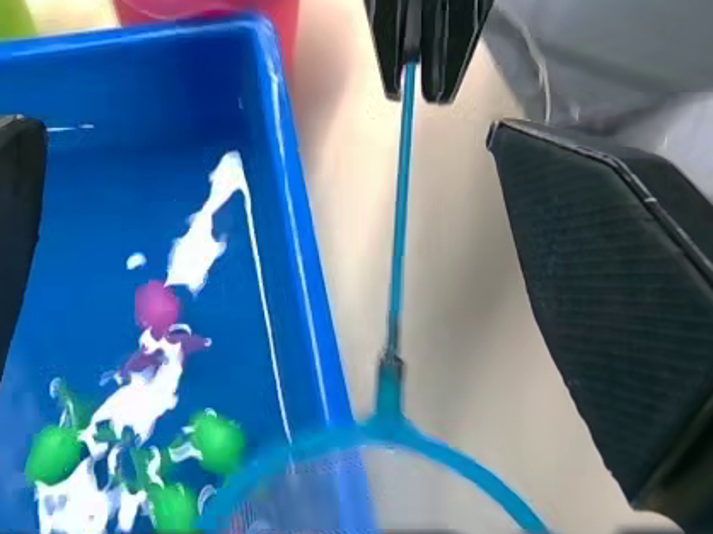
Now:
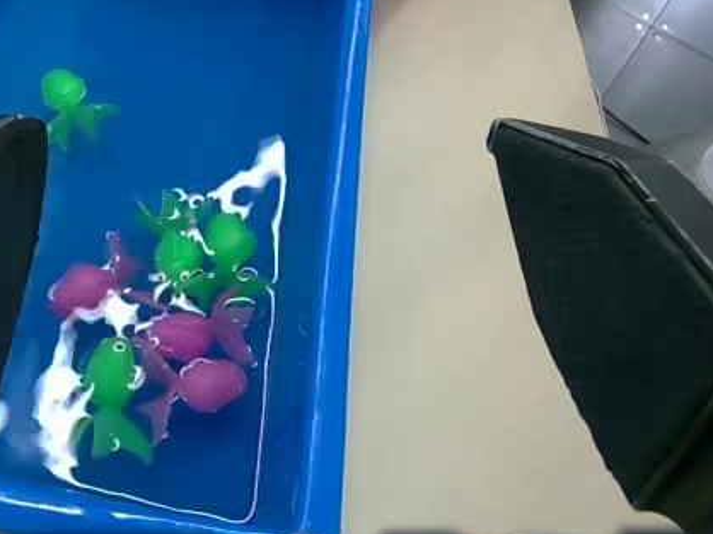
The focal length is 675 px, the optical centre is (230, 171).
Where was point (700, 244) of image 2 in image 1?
on the gripper
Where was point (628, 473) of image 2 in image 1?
on the gripper
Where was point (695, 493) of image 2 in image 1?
on the gripper
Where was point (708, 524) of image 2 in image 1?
on the gripper
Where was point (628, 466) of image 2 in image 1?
on the gripper
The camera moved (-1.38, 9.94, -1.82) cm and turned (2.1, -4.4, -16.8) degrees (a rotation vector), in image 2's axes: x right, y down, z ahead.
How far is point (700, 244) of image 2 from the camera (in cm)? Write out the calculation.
Match in image 1: it moves with the camera, so can't triangulate
Depth ≈ 6.2 cm
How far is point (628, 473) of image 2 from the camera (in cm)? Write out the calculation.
Match in image 1: it moves with the camera, so can't triangulate
Depth ≈ 7.0 cm
